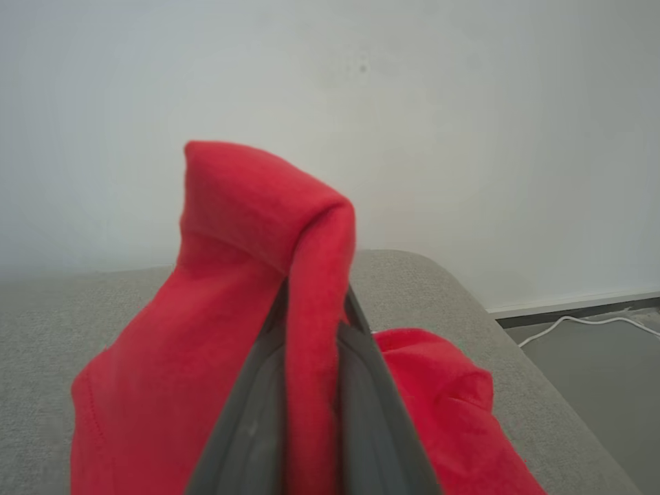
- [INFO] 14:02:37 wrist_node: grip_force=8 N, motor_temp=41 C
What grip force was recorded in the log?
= 8 N
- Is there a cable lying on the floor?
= Yes, a cable is on the floor at the right.
- Can you tell how far the point at (540, 218) is from the camera? I need it in mm. A rough figure will do. Leave out the unit.
= 616
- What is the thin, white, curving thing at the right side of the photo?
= A white cable
- Quick check: how far is the point at (60, 464) from the wall near (505, 138)? I need it in mm. A rough figure will do. Leave out the unit.
= 618
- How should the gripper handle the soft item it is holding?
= Keep a firm pinch on the fabric and lift it slowly so it doesn't slip or snag.
- camera to the wall near (505, 138) longer than camera to the point at (519, 246)?
= No.
